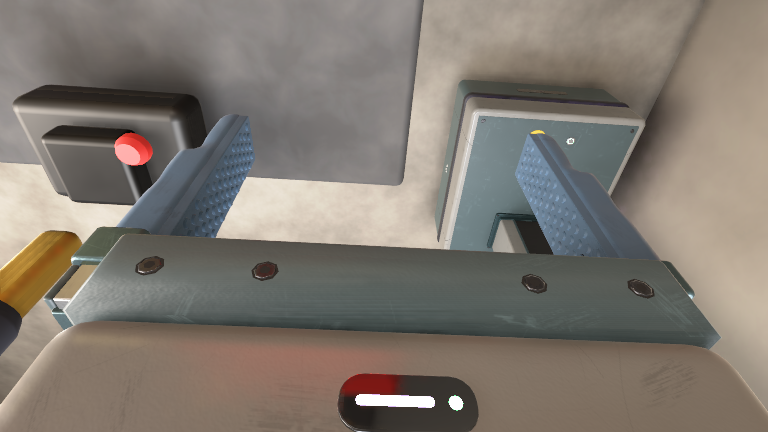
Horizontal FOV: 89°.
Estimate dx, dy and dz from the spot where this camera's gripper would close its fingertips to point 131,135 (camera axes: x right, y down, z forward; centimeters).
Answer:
(-17.3, -2.6, 10.3)

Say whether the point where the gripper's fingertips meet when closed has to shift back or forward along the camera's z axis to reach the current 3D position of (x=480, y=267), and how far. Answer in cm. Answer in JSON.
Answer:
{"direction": "back", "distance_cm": 8.5}

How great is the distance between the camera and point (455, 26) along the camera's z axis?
42.42 inches

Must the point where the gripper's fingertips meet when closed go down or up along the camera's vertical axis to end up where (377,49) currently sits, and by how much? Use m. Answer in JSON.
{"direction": "up", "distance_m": 0.111}

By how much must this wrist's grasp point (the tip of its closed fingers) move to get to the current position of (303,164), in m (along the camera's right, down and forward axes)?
(-0.083, -0.023, 0.233)

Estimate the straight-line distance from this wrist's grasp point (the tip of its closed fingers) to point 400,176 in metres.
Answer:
0.243

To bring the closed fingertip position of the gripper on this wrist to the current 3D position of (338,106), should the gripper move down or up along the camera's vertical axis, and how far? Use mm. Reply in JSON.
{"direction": "up", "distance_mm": 72}

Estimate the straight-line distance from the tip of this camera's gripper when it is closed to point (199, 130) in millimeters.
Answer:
231

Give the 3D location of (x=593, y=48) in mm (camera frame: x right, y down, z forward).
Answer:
(596, -477, 1110)

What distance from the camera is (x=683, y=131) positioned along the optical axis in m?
1.086

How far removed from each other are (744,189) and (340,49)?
1.041 m

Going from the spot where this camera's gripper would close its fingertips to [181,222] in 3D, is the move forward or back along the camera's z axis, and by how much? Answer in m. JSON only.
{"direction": "back", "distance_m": 0.059}

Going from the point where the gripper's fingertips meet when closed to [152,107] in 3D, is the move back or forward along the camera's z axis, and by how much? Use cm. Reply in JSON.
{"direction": "forward", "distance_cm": 13.5}

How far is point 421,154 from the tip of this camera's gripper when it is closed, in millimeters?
1171

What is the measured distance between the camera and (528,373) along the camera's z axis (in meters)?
0.058

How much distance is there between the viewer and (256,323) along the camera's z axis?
64 mm

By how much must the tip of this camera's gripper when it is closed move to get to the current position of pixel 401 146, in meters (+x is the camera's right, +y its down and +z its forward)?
(0.015, -0.039, 0.221)

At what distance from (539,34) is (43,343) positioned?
2.563m

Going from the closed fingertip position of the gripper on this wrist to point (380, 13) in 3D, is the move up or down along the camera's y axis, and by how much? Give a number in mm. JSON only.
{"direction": "up", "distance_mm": 133}

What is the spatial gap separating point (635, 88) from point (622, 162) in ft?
1.012
